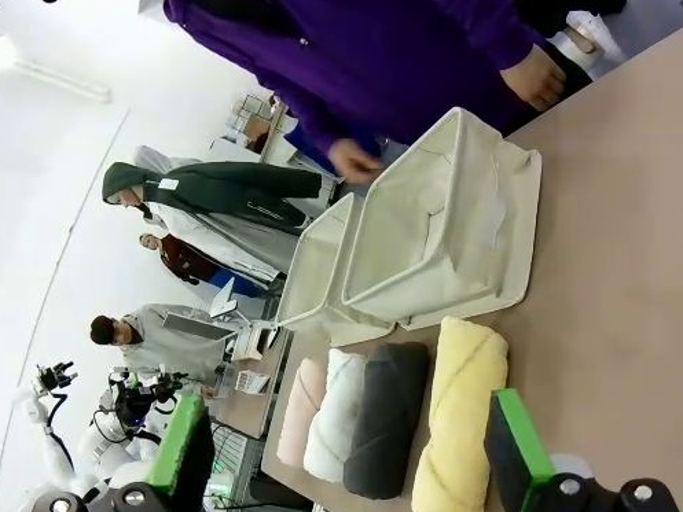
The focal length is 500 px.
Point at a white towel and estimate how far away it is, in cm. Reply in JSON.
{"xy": [331, 433], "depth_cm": 75.1}
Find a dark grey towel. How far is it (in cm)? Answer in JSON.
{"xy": [377, 464], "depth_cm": 61.7}
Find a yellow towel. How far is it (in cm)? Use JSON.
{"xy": [450, 485], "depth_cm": 46.6}
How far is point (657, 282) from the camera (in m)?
0.393
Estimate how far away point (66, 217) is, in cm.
498.0
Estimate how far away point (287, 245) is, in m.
2.138
